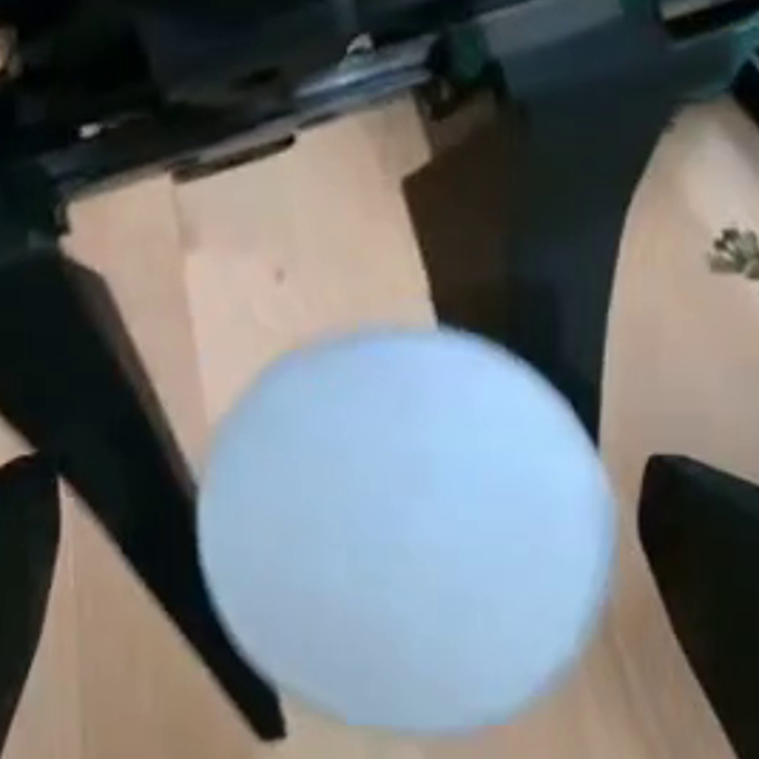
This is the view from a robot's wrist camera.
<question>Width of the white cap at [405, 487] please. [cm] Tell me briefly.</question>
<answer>Something like 4.4 centimetres.</answer>
